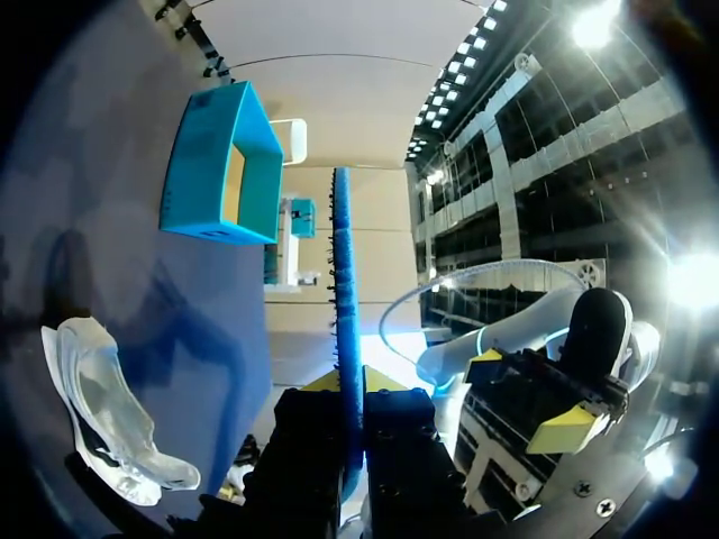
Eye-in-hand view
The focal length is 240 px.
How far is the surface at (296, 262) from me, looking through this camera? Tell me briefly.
Maybe 6.7 ft.

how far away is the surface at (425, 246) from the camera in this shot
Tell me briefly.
It's about 21.7 ft away.

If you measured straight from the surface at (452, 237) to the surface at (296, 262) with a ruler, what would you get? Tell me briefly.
I get 15.5 ft.

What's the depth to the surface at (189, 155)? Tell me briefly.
Approximately 1.0 ft.

